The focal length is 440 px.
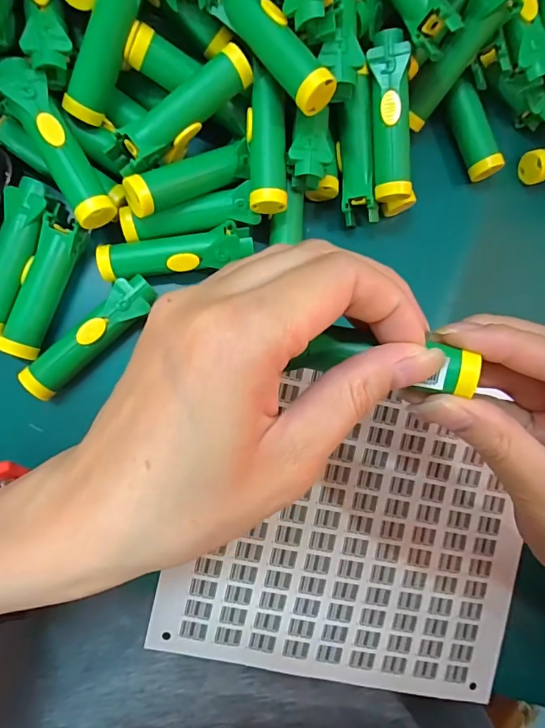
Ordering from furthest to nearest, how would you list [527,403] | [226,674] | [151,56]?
[226,674]
[151,56]
[527,403]

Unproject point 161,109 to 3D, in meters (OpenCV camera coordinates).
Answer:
(-0.053, -0.122, 0.212)

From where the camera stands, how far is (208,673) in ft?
0.896

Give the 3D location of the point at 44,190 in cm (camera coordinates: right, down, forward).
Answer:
(-11.7, -8.9, 22.6)

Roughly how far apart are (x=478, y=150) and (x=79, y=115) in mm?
223

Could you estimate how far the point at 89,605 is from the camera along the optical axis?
326 mm

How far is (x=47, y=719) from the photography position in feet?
0.875

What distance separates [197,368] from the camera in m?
0.110

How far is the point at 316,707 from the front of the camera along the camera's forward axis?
0.913 ft

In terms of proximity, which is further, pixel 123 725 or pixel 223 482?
pixel 123 725

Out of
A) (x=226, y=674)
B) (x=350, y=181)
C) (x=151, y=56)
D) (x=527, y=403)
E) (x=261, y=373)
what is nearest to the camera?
(x=261, y=373)

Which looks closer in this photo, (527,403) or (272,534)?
(527,403)

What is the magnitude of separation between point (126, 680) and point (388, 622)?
0.531 ft

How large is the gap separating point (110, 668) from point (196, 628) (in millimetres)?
78

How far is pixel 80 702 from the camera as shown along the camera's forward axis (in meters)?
0.268

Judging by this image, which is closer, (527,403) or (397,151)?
(527,403)

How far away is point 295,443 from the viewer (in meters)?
0.132

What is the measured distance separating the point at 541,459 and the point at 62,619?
0.345 metres

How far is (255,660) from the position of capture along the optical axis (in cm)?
25.5

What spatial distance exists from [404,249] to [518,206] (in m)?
0.083

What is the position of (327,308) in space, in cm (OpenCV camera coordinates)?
(1.6, -1.6, 12.4)

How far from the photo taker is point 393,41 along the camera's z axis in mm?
224
